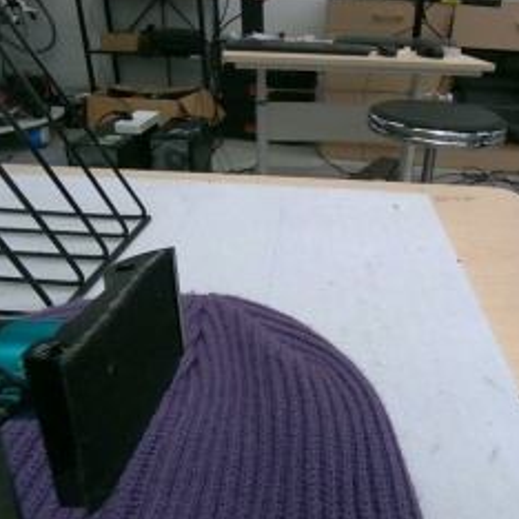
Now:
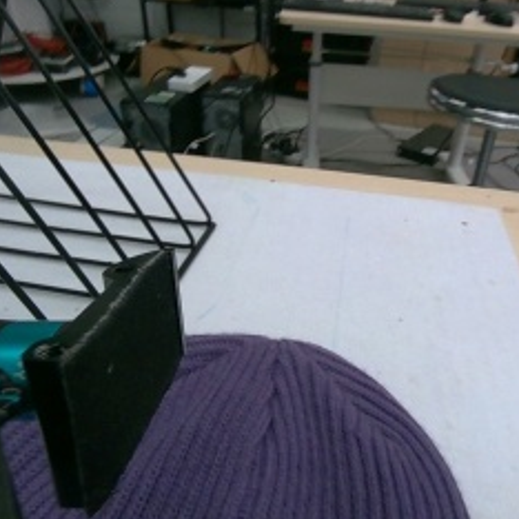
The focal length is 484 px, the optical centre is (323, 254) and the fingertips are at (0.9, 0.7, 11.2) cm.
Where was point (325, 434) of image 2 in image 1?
[248, 363]
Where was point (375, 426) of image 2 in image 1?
[299, 354]
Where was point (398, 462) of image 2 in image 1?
[319, 379]
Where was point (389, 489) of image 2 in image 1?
[309, 397]
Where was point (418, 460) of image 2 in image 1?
[340, 378]
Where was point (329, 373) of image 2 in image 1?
[256, 318]
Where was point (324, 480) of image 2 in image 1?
[246, 398]
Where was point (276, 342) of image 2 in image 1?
[203, 296]
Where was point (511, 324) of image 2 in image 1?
[439, 281]
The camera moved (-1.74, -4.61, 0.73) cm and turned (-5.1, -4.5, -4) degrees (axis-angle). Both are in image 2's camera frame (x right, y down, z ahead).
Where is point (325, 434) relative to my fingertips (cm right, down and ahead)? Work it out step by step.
Match in image 1: (248, 363)
Lens distortion: small
Without the rotation = (248, 363) rotated by (5.1, 4.5, 4) degrees = (282, 314)
Parallax in y = 314 - 434 = -120 px
Pixels from centre = 314 - 254 = 60 px
Depth = (focal length · move down - pixels from centre · move ahead) / parallax = (484 · (-4.61) - 60 · 0.73) / (-120) = (-2231.24 - 43.8) / (-120) = -2275.04 / (-120) = 19.0 cm
Right of the camera = (x - centre x) · depth / focal length = (325 - 323) · 19.0 / 484 = 0.1 cm
Down from the camera = (y - centre y) · depth / focal length = (434 - 254) · 19.0 / 484 = 7.1 cm
From the fingertips = (right, down, depth) - fingertips = (0.1, 7.1, 19.0) - (0.9, 0.7, 11.2) = (-0.8, 6.4, 7.8) cm
Between the fingers? no
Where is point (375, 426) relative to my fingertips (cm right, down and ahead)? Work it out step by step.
Match in image 1: (299, 354)
Lens distortion: small
Without the rotation = (299, 354) rotated by (5.1, 4.5, 4) degrees = (332, 309)
Parallax in y = 309 - 426 = -117 px
Pixels from centre = 309 - 254 = 55 px
Depth = (focal length · move down - pixels from centre · move ahead) / parallax = (484 · (-4.61) - 55 · 0.73) / (-117) = (-2231.24 - 40.15) / (-117) = -2271.39 / (-117) = 19.4 cm
Right of the camera = (x - centre x) · depth / focal length = (375 - 323) · 19.4 / 484 = 2.1 cm
Down from the camera = (y - centre y) · depth / focal length = (426 - 254) · 19.4 / 484 = 6.9 cm
From the fingertips = (right, down, depth) - fingertips = (2.1, 6.9, 19.4) - (0.9, 0.7, 11.2) = (1.2, 6.2, 8.2) cm
Between the fingers? no
